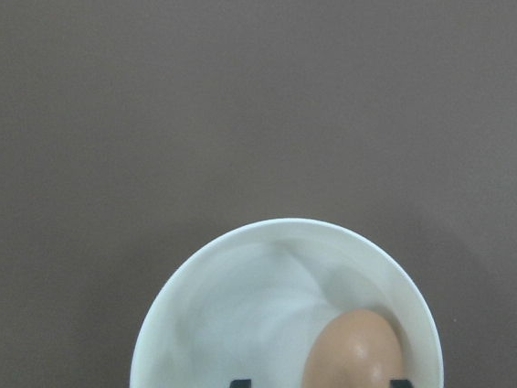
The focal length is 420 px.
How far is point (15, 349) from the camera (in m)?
0.190
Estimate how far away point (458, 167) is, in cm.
22.7
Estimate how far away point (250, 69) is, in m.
0.220
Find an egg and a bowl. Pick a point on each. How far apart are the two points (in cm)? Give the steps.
Egg: pixel (353, 351), depth ≈ 17.7 cm
Bowl: pixel (182, 316), depth ≈ 18.4 cm
Difference in the image plane ≈ 7.4 cm
Depth difference = 18.4 − 17.7 = 0.7 cm
Straight-line distance = √(difference in the image plane² + depth difference²) = √(7.4² + 0.7²) = 7.4 cm
